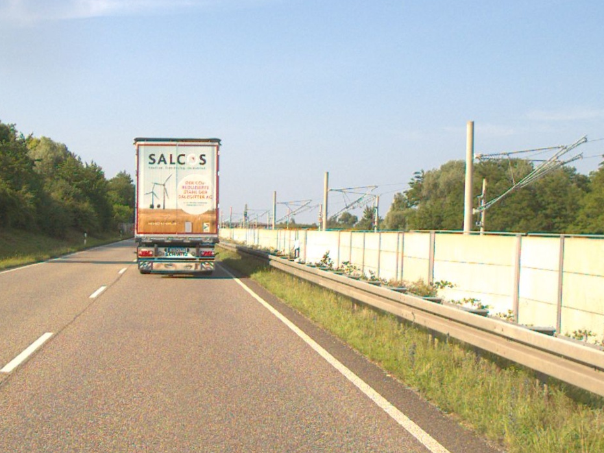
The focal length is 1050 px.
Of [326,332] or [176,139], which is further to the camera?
[176,139]

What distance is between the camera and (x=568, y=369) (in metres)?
8.15

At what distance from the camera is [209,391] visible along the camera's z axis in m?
9.73

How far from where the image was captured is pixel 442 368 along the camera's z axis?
10.7 meters

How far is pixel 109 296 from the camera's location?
73.3 feet

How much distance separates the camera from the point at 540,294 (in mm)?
34939

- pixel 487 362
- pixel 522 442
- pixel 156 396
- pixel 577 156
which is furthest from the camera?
pixel 577 156

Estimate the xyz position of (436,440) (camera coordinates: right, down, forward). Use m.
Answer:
(0.98, 1.49, 7.78)

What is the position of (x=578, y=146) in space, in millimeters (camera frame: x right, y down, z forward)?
(10940, -3026, 42938)

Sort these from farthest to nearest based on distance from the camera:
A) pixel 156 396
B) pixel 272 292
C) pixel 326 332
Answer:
pixel 272 292, pixel 326 332, pixel 156 396

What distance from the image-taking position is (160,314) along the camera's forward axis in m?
18.3

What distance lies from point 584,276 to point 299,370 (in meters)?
21.6

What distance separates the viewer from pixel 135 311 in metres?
18.8

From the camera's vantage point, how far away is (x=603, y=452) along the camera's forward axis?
707 cm

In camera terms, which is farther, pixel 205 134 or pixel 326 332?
pixel 205 134

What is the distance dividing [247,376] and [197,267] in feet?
65.9

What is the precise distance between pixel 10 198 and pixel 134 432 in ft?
204

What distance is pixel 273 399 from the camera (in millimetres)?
9436

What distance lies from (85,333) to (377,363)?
187 inches

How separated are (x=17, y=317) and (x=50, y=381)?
7087mm

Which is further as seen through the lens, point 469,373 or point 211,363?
point 211,363

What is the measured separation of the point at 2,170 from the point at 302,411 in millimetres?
68295

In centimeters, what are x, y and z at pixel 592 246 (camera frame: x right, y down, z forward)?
(827, 55, 3092)
